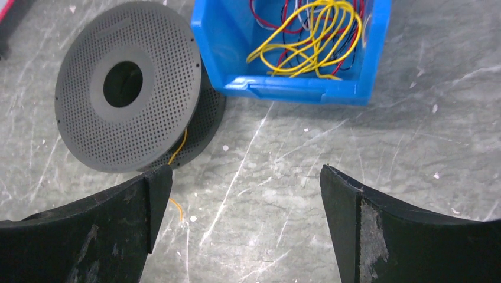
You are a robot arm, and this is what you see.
* **the blue bin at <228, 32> lateral side relative to the gripper:** Left
* **TCP lateral offset to the dark grey perforated spool at <134, 48>:** 5.1 inches to the left
* **the dark grey perforated spool at <134, 48> camera range:** 11.3 inches
* **the blue bin approach depth from the gripper tips:** 6.6 inches
